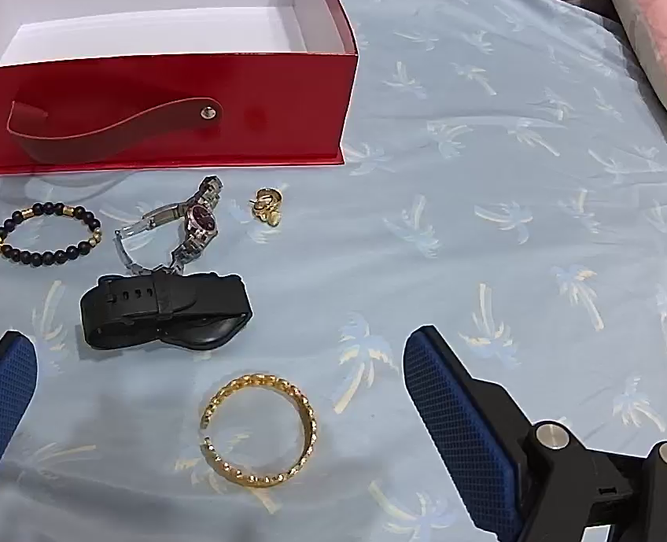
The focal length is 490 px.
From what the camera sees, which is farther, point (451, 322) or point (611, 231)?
point (611, 231)

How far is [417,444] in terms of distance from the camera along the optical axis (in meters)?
0.246

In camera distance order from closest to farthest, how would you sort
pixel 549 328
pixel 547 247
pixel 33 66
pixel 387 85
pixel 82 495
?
pixel 82 495, pixel 33 66, pixel 549 328, pixel 547 247, pixel 387 85

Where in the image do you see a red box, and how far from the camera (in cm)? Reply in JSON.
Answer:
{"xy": [133, 102], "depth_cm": 27.9}

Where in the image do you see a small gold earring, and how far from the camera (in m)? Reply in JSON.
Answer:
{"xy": [268, 206], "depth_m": 0.316}

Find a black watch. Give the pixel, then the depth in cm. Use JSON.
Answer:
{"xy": [168, 311], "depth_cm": 22.9}

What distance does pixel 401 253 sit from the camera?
315mm

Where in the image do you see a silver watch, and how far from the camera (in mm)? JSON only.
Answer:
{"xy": [191, 228], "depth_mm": 283}

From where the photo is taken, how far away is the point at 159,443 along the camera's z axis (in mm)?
222

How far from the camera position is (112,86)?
0.264 meters

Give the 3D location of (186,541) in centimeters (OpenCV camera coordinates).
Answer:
(-6.1, 13.0, 19.7)

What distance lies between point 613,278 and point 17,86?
0.446 meters

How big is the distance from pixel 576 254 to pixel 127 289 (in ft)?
1.023

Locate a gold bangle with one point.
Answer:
[259, 433]

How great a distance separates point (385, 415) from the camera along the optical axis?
0.252 meters

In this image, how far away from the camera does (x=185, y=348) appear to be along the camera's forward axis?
0.253 metres

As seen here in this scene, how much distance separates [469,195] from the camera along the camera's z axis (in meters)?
0.358

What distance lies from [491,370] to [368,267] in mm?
101

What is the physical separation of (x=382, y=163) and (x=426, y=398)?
276mm

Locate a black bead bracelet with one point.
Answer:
(46, 232)

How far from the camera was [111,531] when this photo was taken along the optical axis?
19.1cm

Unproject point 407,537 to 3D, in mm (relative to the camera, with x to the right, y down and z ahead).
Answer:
(43, 133, 217)

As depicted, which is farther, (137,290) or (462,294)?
(462,294)
